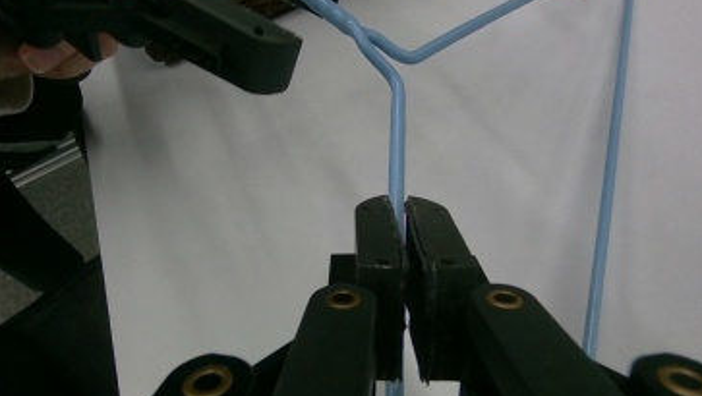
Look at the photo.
1. please estimate depth for the spot at pixel (596, 192)
A rough figure will do.
18cm
2. How far apart, point to point, are the spot at pixel (648, 80) and the spot at pixel (467, 2)? A rough figure will do.
12cm
3. quick check: the spot at pixel (467, 2) or the spot at pixel (492, 362) closer to cam?
The spot at pixel (492, 362)
4. Which has the lower depth value, the spot at pixel (641, 311) or the spot at pixel (134, 333)?
The spot at pixel (641, 311)
5. What's the distance from my viewpoint to the spot at pixel (648, 80)? A rough figure will do.
21cm
6. what is distance of the spot at pixel (242, 269) to the camera
A rough figure will do.
20cm
